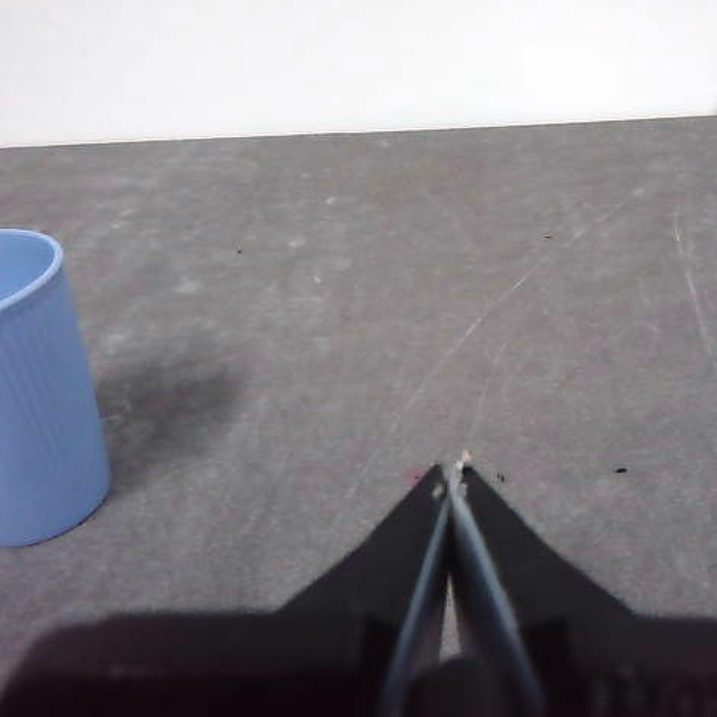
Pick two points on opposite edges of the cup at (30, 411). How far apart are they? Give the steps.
Actual size ≈ 12.2 cm
Opposite edges: (30, 232), (30, 543)
Size in pixels = 543 - 232 = 311 px
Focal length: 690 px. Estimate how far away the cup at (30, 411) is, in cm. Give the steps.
Distance from the camera = focal length · actual size / size in pixels = 690 · 12.2 / 311 = 27.1 cm
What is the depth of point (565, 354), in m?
0.373
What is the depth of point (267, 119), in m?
0.718
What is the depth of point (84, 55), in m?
0.674
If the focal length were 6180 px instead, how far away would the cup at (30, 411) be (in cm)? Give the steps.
Distance from the camera = focal length · actual size / size in pixels = 6180 · 12.2 / 311 = 242.4 cm
